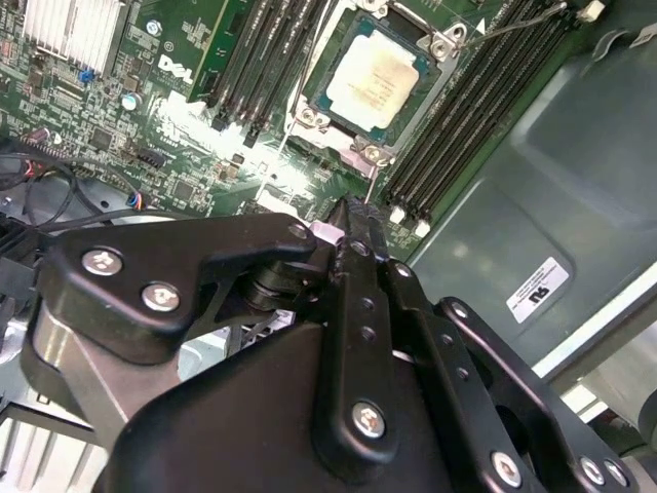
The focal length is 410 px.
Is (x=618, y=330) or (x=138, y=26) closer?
(x=618, y=330)

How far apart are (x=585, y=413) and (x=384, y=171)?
1.199ft

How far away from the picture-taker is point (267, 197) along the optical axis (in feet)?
0.91

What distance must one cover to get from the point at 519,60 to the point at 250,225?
206mm

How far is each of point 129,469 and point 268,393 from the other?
2.3cm

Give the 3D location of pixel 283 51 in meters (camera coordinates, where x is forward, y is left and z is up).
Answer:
(0.229, 0.024, 0.109)

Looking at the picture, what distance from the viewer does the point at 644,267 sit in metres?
0.13

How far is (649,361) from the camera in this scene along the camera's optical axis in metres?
0.28

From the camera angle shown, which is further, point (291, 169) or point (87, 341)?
point (291, 169)

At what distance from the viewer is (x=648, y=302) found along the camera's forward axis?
133 millimetres

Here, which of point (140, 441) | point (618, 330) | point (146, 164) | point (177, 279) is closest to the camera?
point (140, 441)

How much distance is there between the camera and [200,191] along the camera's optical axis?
275 mm

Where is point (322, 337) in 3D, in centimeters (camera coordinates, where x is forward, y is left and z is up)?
(8.5, 0.1, -1.9)

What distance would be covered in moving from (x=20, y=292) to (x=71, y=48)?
13.8 cm

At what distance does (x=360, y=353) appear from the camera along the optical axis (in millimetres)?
75

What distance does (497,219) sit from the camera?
229 millimetres

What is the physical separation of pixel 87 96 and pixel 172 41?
0.06 meters

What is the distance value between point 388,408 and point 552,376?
0.12 metres

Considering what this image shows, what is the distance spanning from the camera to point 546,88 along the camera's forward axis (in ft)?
0.79

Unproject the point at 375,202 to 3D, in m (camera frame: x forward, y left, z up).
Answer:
(0.278, -0.033, 0.028)

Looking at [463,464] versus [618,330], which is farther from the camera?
[618,330]

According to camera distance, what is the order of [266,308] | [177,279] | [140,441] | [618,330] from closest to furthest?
[140,441] < [177,279] < [266,308] < [618,330]

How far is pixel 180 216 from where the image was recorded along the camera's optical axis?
27.9 centimetres
